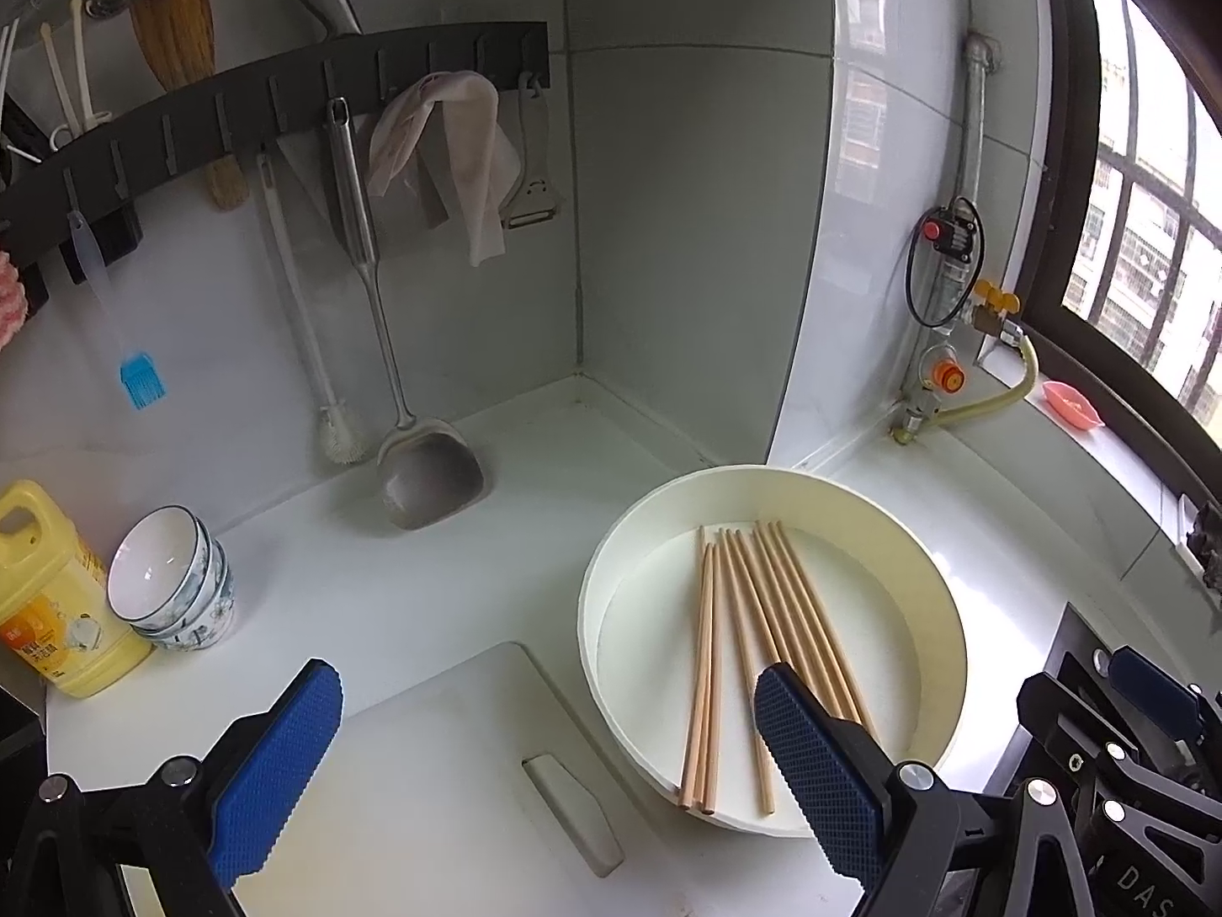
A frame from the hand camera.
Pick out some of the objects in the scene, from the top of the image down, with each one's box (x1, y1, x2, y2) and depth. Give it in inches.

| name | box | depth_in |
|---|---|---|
| beige cloth | [368, 72, 521, 266] | 12.3 |
| metal spatula | [327, 98, 486, 530] | 17.9 |
| white long-handled brush | [258, 149, 369, 465] | 18.2 |
| patterned ceramic bowl | [107, 505, 213, 634] | 14.2 |
| wooden chopstick | [766, 521, 878, 738] | 13.1 |
| wooden chopstick | [678, 529, 714, 809] | 10.4 |
| wooden chopstick | [719, 530, 775, 816] | 12.6 |
| wooden chopstick | [736, 533, 842, 717] | 13.1 |
| blue silicone brush | [206, 660, 343, 889] | 2.5 |
| blue silicone brush | [753, 664, 884, 892] | 2.5 |

